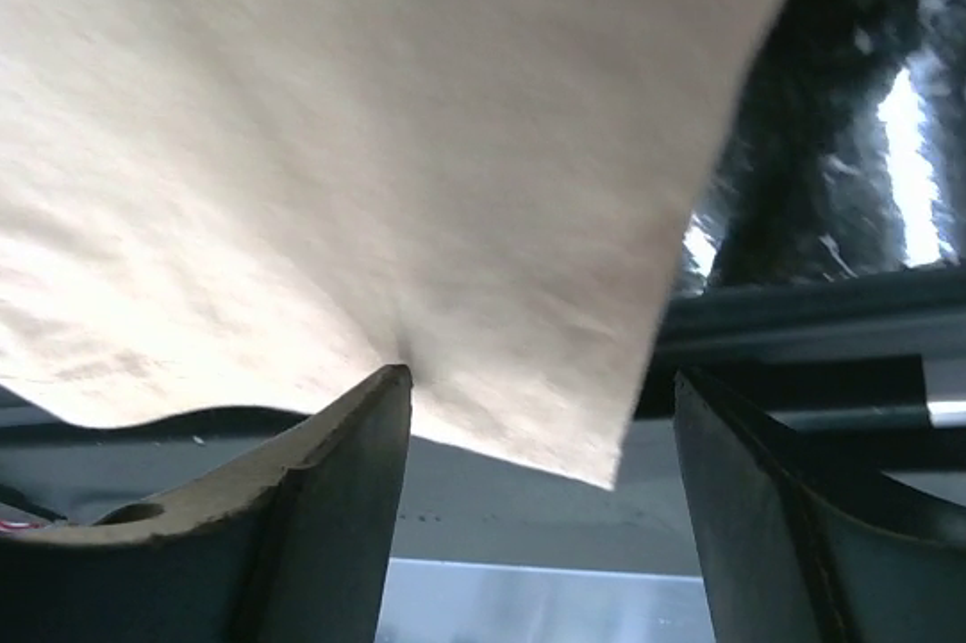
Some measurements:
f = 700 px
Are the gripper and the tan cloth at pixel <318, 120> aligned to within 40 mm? No
